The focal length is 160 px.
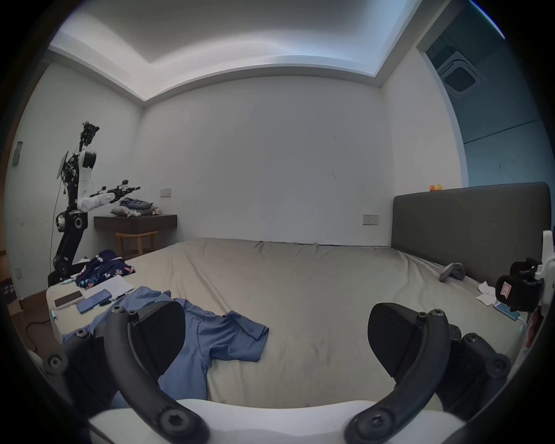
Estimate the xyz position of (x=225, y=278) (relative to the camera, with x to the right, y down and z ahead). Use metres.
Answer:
(-0.231, 0.247, 0.679)

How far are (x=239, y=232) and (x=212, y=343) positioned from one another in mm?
1247

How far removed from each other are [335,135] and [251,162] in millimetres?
843

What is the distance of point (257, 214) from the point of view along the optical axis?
1479mm

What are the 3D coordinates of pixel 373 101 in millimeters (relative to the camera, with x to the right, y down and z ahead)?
(1055, -1338, 1277)

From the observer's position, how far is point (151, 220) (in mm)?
1182

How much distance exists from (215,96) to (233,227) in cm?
150.9

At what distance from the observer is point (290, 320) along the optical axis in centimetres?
41.8

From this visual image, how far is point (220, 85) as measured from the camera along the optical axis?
140.3cm

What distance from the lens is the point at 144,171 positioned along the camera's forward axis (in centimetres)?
154.8

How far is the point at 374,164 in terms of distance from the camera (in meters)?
1.35

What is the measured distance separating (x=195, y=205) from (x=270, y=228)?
79.7 cm

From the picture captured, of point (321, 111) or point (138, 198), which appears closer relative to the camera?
point (321, 111)

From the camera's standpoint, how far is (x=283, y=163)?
4.679ft

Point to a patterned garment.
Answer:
(102, 270)

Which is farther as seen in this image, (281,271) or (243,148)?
(243,148)

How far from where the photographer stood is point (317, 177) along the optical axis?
1.41m
